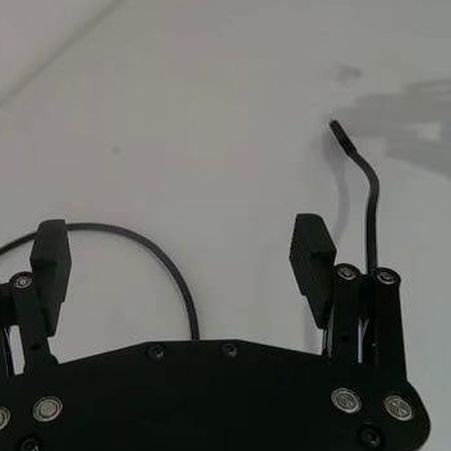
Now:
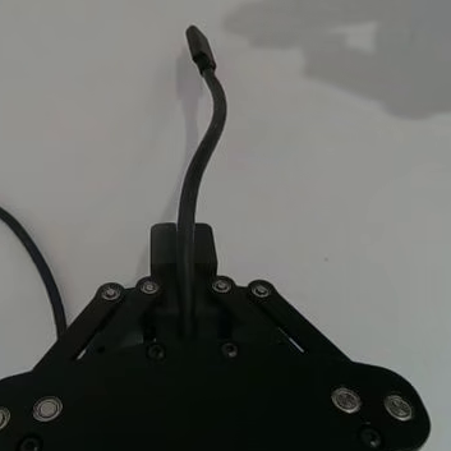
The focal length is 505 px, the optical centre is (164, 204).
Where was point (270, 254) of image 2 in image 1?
hidden
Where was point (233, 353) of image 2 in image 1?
on the gripper
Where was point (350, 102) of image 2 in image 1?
[424, 174]
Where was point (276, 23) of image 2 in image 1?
[364, 122]
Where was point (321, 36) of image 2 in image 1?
[399, 131]
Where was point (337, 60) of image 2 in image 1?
[413, 146]
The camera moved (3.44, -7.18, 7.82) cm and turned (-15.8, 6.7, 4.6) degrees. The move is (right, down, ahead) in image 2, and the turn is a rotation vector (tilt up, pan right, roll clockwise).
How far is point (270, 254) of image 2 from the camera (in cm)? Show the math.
Match in image 1: hidden, so can't triangulate
Estimated depth ≈ 21.4 cm
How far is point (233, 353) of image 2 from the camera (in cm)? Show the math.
Match in image 1: it moves with the camera, so can't triangulate
Estimated depth ≈ 11.1 cm
